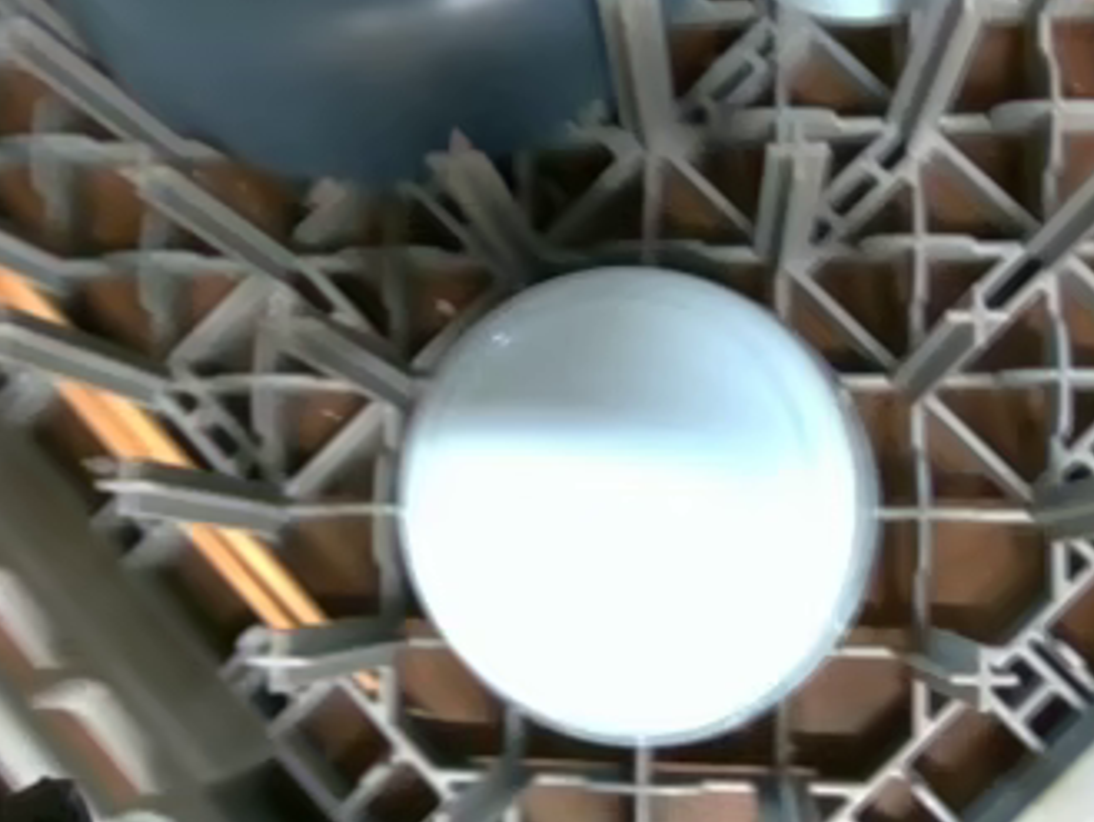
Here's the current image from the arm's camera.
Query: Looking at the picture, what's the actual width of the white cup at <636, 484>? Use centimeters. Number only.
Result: 10.5
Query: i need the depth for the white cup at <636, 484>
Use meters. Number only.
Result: 0.228
